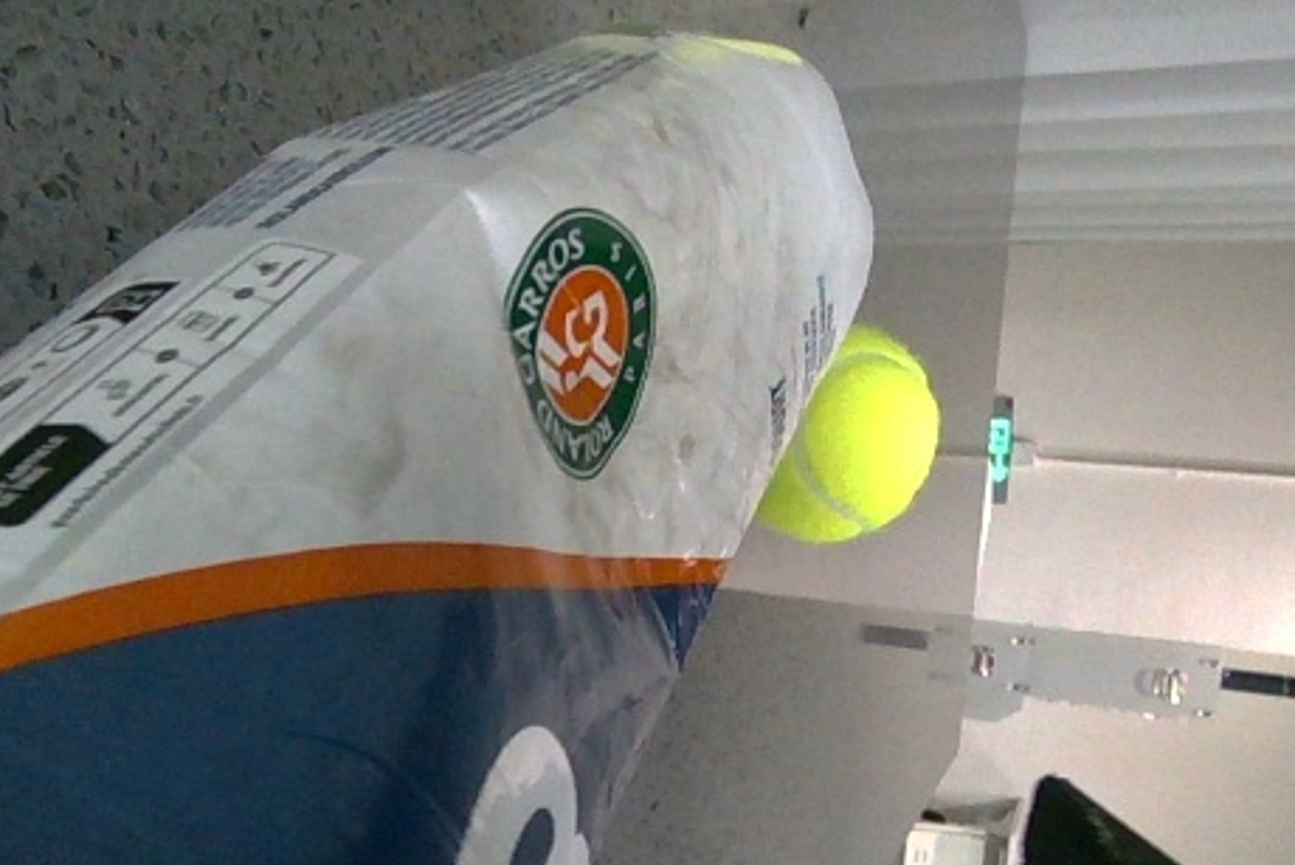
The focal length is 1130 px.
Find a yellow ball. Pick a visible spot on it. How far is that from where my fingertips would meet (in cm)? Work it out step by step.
Where the fingertips would meet: at (708, 822), depth: about 10.2 cm
Yellow ball: at (857, 457), depth: about 32.8 cm
Forward = object depth - fingertip depth = 32.8 - 10.2 = 22.6 cm
Right of the fingertips: about 6.3 cm
Down from the fingertips: about -5.9 cm
Total distance = sqrt(forward^2 + right^2 + down^2) = sqrt(22.6^2 + 6.3^2 + (-5.9)^2) = 24.2 cm
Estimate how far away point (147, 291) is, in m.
0.104
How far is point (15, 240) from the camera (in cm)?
13.1
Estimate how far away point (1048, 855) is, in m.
0.097
